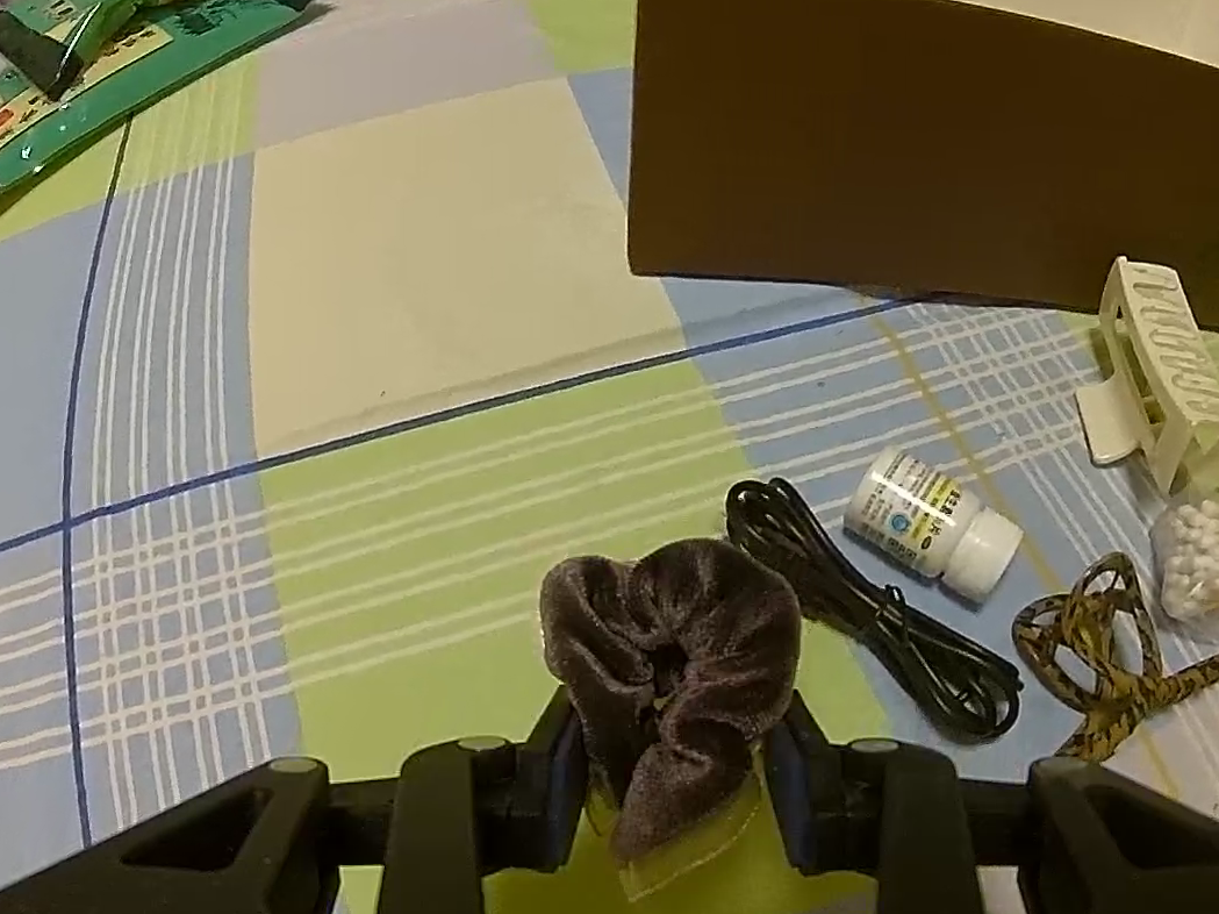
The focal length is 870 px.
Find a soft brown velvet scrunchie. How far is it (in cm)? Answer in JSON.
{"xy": [669, 658], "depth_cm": 13.8}
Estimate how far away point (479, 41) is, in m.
0.372
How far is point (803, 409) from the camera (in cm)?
27.1
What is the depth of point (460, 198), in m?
0.310
